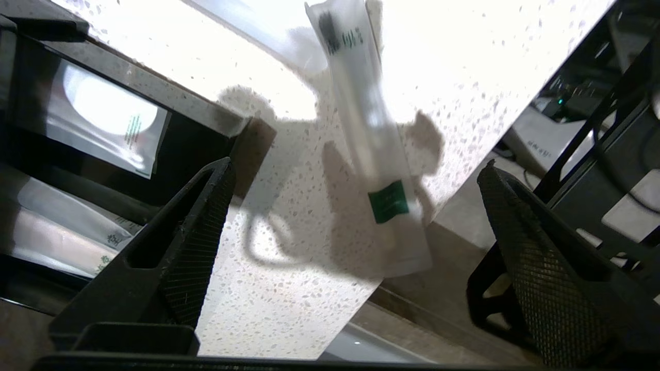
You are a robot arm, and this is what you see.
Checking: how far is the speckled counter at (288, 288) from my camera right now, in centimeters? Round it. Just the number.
30
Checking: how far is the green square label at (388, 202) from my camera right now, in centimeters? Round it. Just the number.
25
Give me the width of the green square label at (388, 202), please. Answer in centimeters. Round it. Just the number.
3
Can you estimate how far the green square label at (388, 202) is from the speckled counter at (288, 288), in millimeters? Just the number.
123
